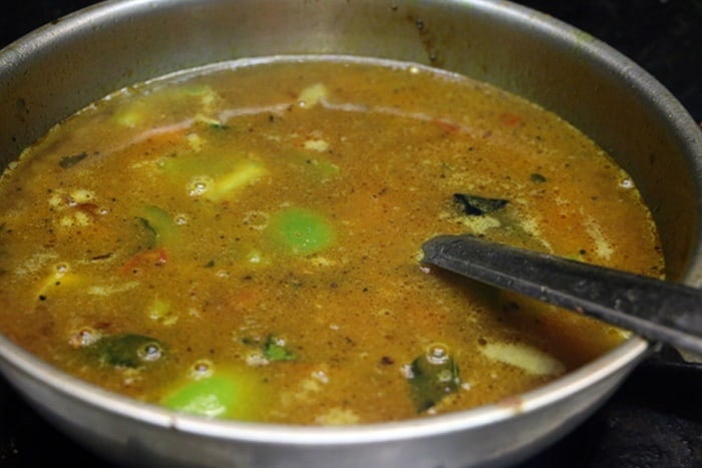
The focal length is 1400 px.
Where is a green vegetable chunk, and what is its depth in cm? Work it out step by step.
Location: (216, 396)
Edge pixels: (161, 401), (256, 394)
Size in pixels = √((256 - 161)² + (401 - 394)²) = 95 px
Physical size ≈ 3.3 cm
Distance = focal length × physical size / size in pixels = 1400 × 3.3 / 95 = 48.6 cm
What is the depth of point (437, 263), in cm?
53.6
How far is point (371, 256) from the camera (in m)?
0.552
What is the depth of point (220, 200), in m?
0.582
